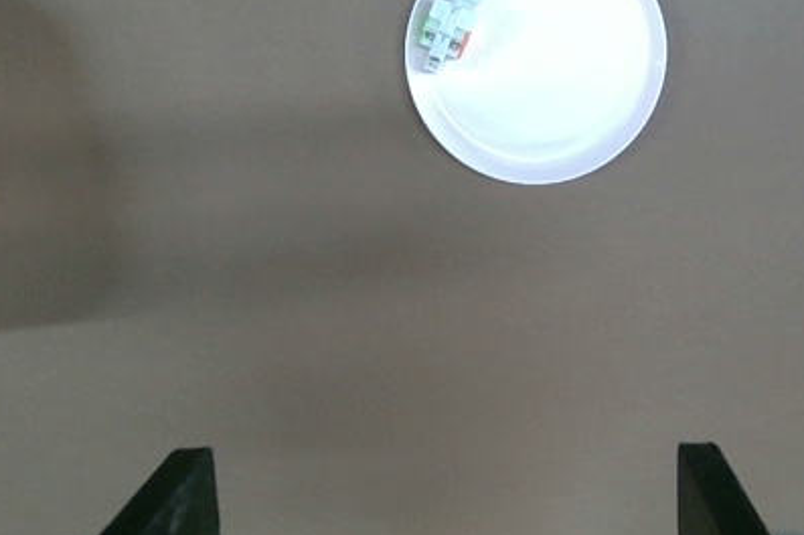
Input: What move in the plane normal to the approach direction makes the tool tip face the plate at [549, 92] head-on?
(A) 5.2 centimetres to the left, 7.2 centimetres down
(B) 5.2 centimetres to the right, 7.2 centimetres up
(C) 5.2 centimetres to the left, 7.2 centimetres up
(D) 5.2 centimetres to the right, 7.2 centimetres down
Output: B
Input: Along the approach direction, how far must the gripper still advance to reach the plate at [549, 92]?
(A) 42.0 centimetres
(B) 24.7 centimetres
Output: A
